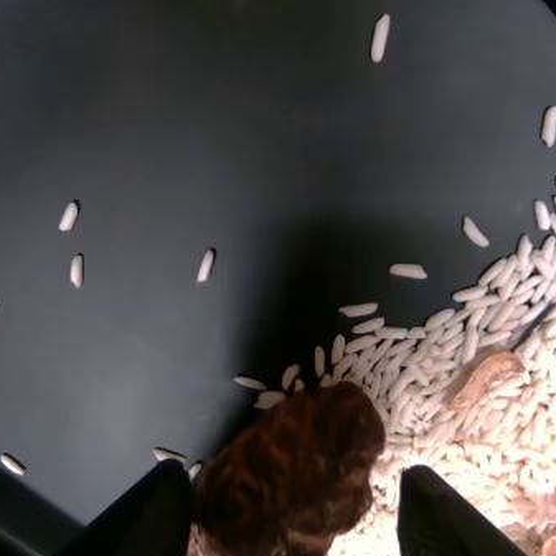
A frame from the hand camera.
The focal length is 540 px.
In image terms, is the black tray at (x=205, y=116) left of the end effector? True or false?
true
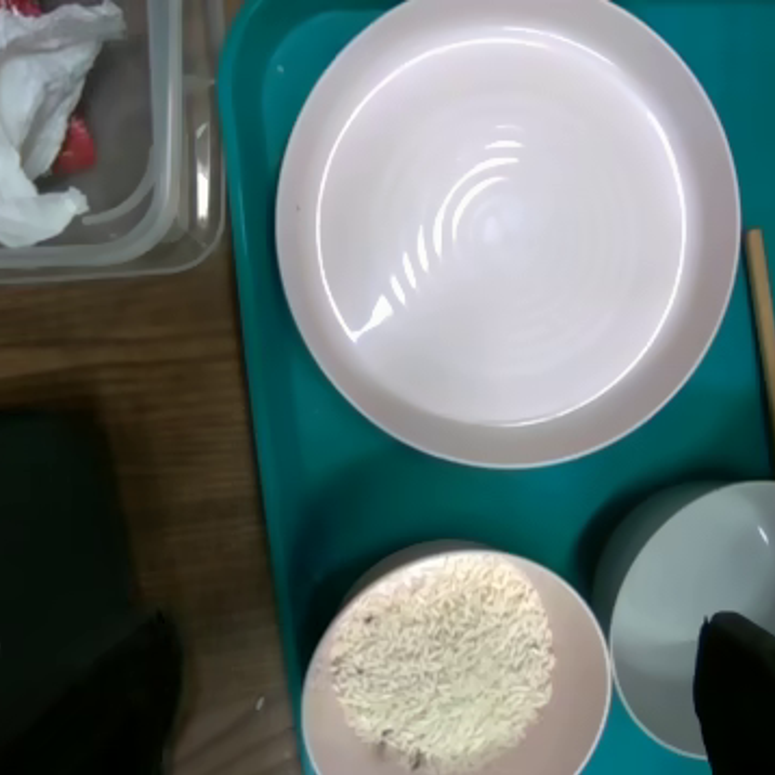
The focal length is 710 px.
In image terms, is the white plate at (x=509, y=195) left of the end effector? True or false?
false
